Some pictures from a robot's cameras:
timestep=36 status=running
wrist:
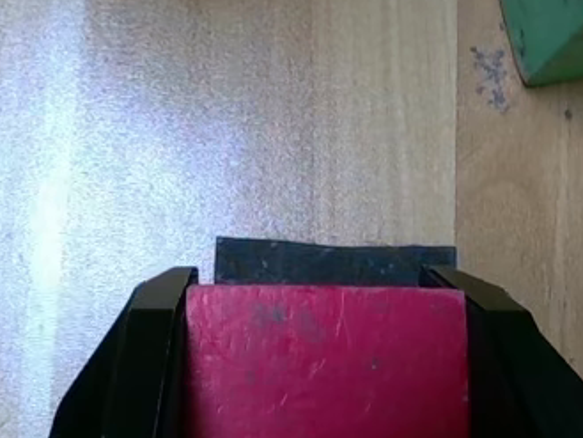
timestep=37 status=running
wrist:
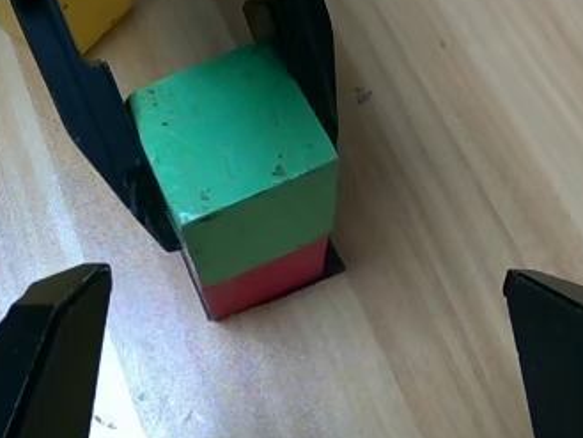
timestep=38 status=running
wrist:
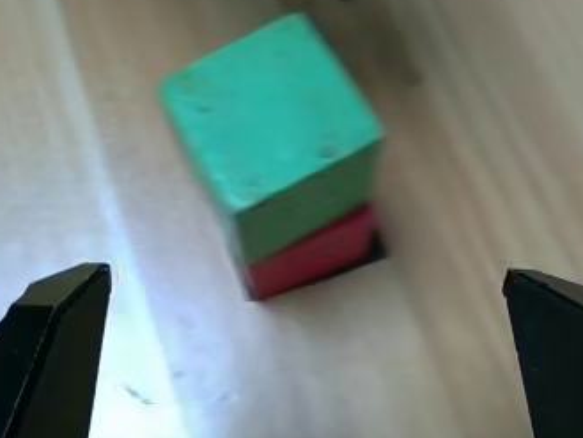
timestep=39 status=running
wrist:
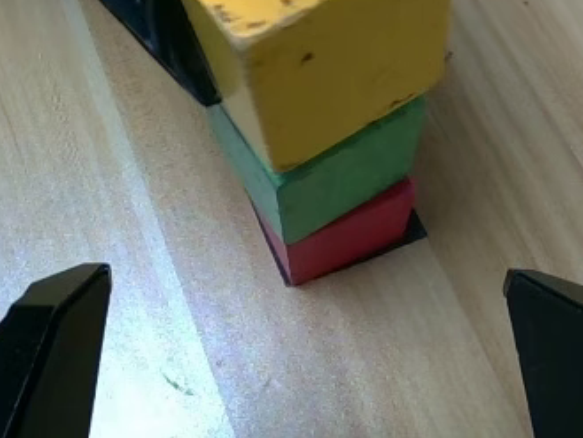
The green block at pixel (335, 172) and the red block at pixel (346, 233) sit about 0.04 m from each other.
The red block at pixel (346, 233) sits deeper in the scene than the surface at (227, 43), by 0.08 m.
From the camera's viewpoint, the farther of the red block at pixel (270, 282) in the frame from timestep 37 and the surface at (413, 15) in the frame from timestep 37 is the surface at (413, 15) in the frame from timestep 37.
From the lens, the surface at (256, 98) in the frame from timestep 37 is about 0.18 m away.
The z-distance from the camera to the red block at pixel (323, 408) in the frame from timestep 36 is 0.10 m.
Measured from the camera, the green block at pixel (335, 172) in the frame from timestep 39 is 0.17 m away.
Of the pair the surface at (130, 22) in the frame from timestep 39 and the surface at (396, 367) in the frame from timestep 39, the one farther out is the surface at (396, 367) in the frame from timestep 39.
